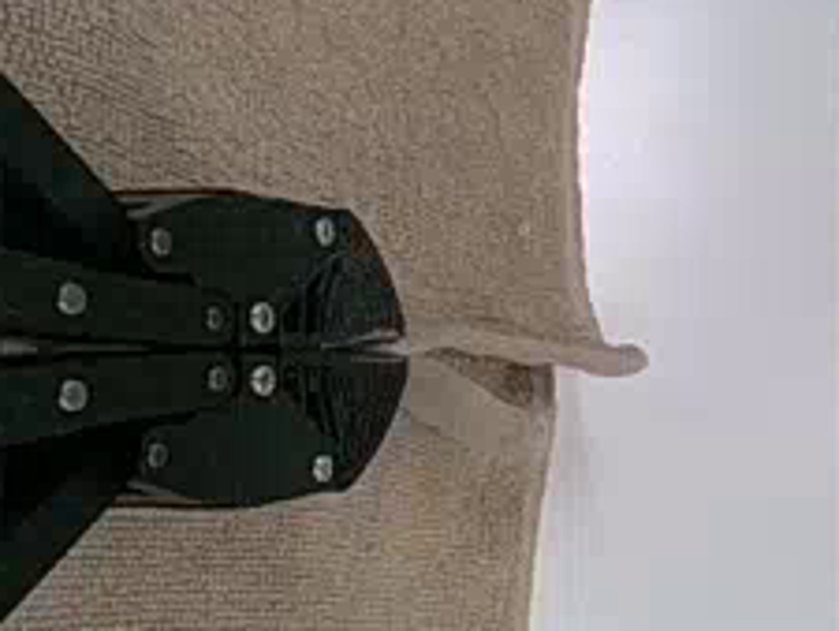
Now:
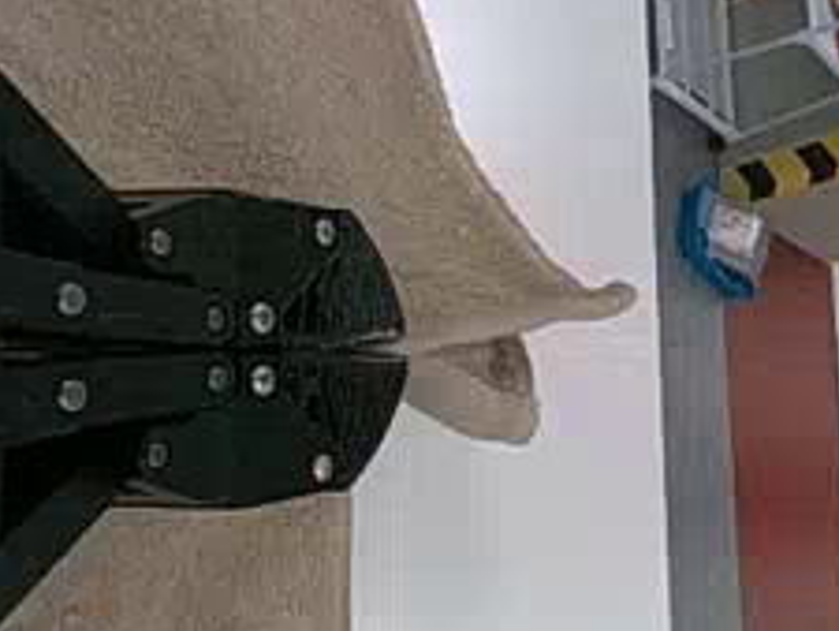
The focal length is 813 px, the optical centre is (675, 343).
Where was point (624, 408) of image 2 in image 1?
out of view
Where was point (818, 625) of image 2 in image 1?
out of view
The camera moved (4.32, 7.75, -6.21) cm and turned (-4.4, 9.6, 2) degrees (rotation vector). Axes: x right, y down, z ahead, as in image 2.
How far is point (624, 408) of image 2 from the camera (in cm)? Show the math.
In image 1: out of view, so can't triangulate
Estimated depth ≈ 47.2 cm
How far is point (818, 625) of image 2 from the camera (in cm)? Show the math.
In image 1: out of view, so can't triangulate
Estimated depth ≈ 252.2 cm
